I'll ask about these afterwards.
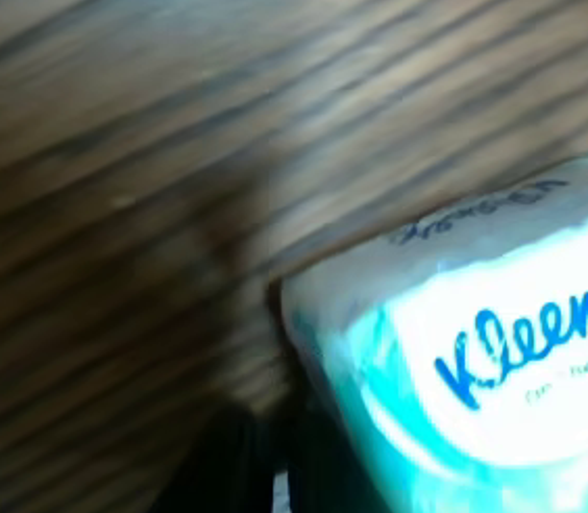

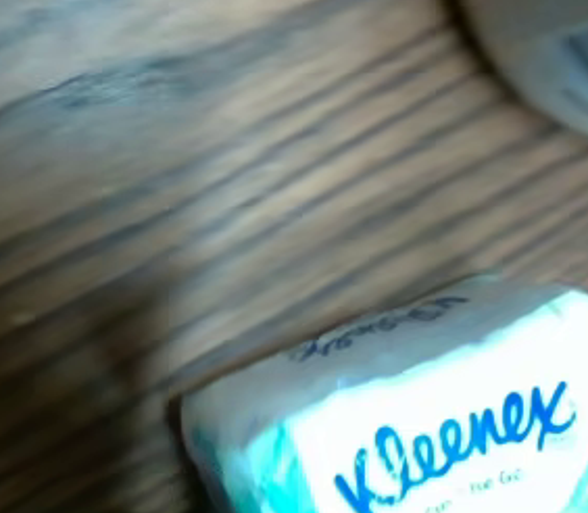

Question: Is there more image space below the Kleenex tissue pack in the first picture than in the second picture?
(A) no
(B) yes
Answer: (B) yes

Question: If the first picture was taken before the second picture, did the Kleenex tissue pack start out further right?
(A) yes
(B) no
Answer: (A) yes

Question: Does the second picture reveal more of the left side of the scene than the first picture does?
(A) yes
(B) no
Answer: (B) no

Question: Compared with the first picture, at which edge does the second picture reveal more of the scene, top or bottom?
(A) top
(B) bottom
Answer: (A) top

